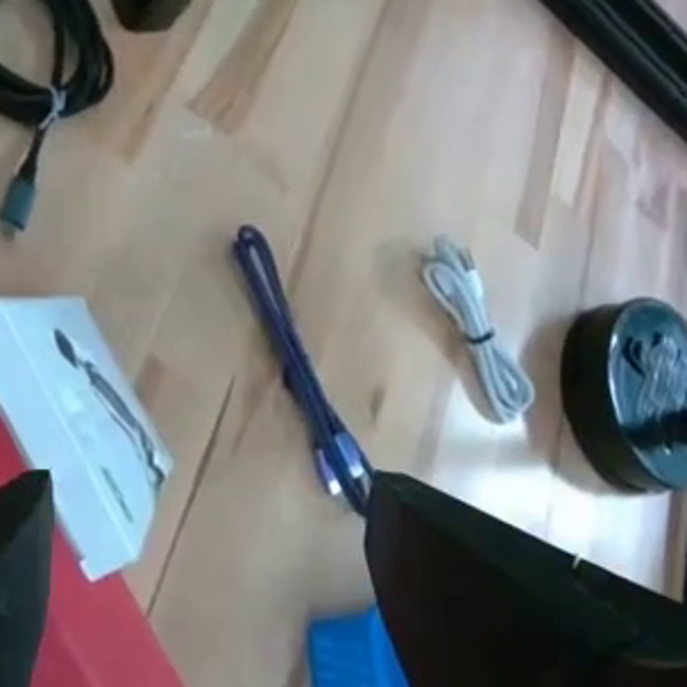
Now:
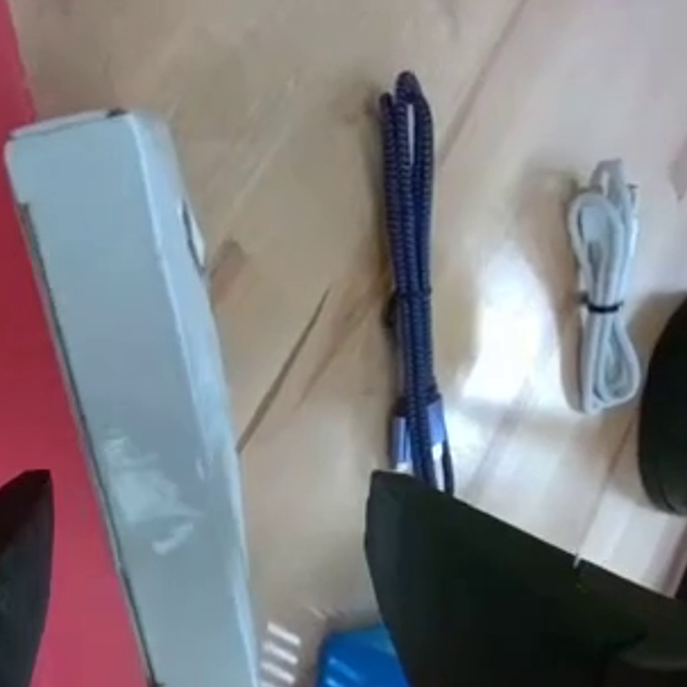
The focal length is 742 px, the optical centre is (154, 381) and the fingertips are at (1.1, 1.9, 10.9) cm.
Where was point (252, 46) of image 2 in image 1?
[135, 241]
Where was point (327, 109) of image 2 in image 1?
[199, 262]
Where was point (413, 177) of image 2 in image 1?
[271, 289]
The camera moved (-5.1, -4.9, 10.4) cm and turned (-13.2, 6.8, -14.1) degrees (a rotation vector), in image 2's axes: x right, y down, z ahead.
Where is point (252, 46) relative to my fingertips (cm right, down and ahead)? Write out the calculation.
Same point in image 1: (135, 241)
Lens distortion: small
With the camera's turn undone = (135, 241) rotated by (13.2, -6.8, 14.1) degrees = (102, 40)
Parallax in x = 102 − 252 = -150 px
Pixels from centre = 102 − 154 = -52 px
Depth = (focal length × move right − pixels from centre × move ahead) ÷ parallax = (742 × (-5.1) − (-52) × 10.4) ÷ (-150) = (-3784.2 − (-540.8)) ÷ (-150) = -3243.4 ÷ (-150) = 21.6 cm
Right of the camera = (x − centre x) × depth ÷ focal length = (252 − 154) × 21.6 ÷ 742 = 2.9 cm
Down from the camera = (y − centre y) × depth ÷ focal length = (46 − 381) × 21.6 ÷ 742 = -9.8 cm
From the fingertips = (right, down, depth) − fingertips = (2.9, -9.8, 21.6) − (1.1, 1.9, 10.9) = (1.8, -11.7, 10.7) cm
Between the fingers? no
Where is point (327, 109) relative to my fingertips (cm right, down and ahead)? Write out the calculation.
Same point in image 1: (199, 262)
Lens distortion: small
With the camera's turn undone = (199, 262) rotated by (13.2, -6.8, 14.1) degrees = (163, 84)
Parallax in x = 163 − 327 = -164 px
Pixels from centre = 163 − 154 = 9 px
Depth = (focal length × move right − pixels from centre × move ahead) ÷ parallax = (742 × (-5.1) − 9 × 10.4) ÷ (-164) = (-3784.2 − 93.6) ÷ (-164) = -3877.8 ÷ (-164) = 23.6 cm
Right of the camera = (x − centre x) × depth ÷ focal length = (327 − 154) × 23.6 ÷ 742 = 5.5 cm
Down from the camera = (y − centre y) × depth ÷ focal length = (109 − 381) × 23.6 ÷ 742 = -8.7 cm
From the fingertips = (right, down, depth) − fingertips = (5.5, -8.7, 23.6) − (1.1, 1.9, 10.9) = (4.4, -10.6, 12.7) cm
Between the fingers? no
